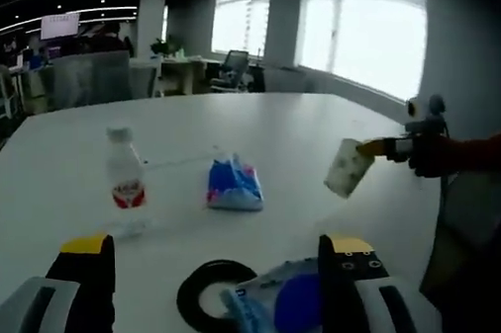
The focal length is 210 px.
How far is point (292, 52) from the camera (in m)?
2.81
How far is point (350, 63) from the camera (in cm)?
214.4
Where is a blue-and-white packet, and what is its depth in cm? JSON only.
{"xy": [277, 313], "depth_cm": 17.5}
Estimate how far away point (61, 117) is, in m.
0.67
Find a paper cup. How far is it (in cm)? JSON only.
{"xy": [348, 167], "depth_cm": 30.8}
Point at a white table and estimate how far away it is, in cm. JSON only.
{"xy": [315, 121], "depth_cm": 80.6}
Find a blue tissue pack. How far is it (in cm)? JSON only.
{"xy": [235, 184], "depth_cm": 39.3}
